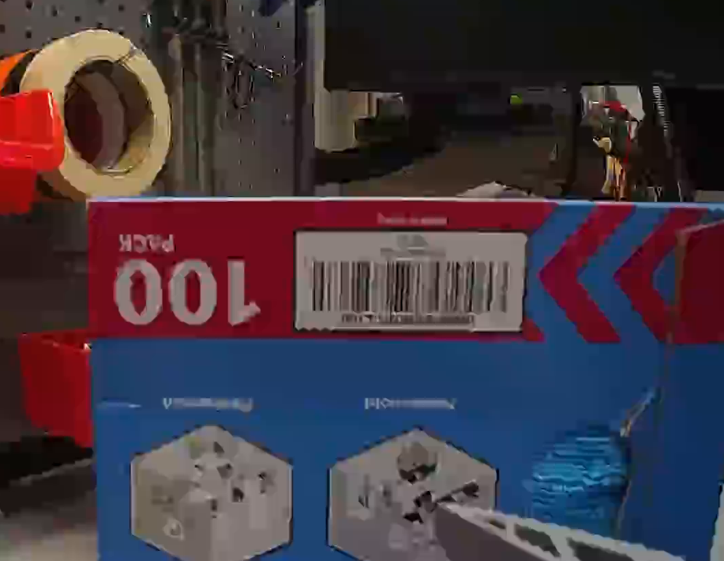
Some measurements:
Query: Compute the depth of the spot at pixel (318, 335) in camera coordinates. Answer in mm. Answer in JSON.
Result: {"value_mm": 172}
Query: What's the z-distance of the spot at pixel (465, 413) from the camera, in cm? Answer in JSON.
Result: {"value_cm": 17.9}
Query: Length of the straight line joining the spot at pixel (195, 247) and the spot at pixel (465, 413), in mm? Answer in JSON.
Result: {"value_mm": 83}
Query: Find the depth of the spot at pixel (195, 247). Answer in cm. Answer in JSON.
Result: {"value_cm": 16.4}
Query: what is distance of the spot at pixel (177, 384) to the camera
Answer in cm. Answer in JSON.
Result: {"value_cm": 16.8}
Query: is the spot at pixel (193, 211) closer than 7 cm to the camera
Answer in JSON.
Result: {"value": false}
